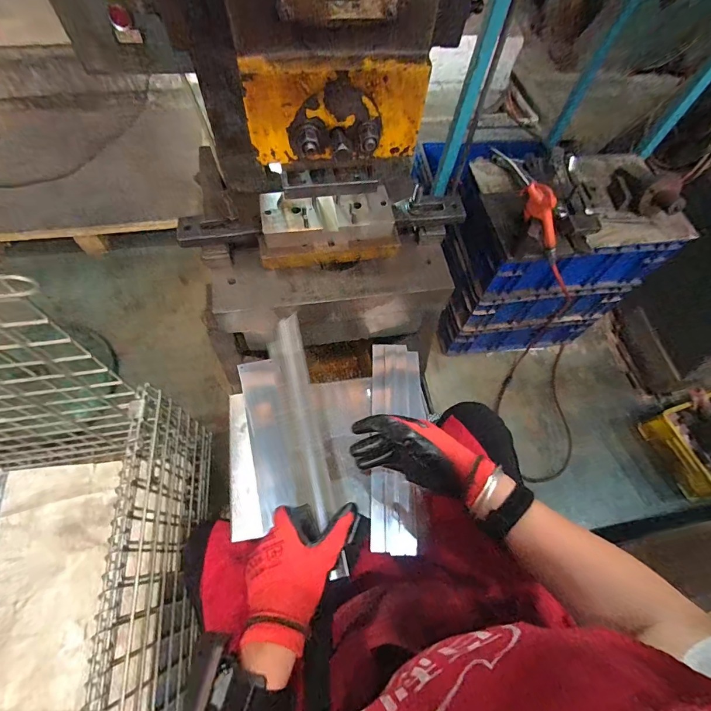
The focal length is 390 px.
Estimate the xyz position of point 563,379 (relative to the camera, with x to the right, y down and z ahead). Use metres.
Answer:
(0.678, 0.079, 1.258)

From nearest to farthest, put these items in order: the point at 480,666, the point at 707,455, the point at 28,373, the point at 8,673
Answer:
1. the point at 480,666
2. the point at 28,373
3. the point at 8,673
4. the point at 707,455

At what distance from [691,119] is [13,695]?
2.039m

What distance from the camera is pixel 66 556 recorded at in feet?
2.775

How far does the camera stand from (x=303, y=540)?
1.289 ft

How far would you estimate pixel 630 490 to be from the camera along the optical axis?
1113 mm

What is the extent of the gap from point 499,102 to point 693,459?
5.386ft

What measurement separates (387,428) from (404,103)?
33.9 cm

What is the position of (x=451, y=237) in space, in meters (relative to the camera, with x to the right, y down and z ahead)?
(0.273, -0.336, 1.096)

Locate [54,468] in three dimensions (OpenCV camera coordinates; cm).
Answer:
(-71.0, 26.7, 91.1)

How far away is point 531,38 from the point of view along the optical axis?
2043 mm

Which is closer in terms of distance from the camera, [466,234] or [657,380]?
[466,234]

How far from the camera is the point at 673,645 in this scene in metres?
0.306

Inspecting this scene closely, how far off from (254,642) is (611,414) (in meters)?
1.234

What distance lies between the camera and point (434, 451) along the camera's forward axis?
42.6 centimetres

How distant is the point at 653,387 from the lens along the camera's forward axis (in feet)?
3.931

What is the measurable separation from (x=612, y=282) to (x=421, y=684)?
3.564 feet

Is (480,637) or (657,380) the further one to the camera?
(657,380)

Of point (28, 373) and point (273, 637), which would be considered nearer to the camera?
point (273, 637)

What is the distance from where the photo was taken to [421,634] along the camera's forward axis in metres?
0.384

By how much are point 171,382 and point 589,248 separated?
118.0cm

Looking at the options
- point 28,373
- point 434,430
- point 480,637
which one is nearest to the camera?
point 480,637

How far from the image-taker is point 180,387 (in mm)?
1187
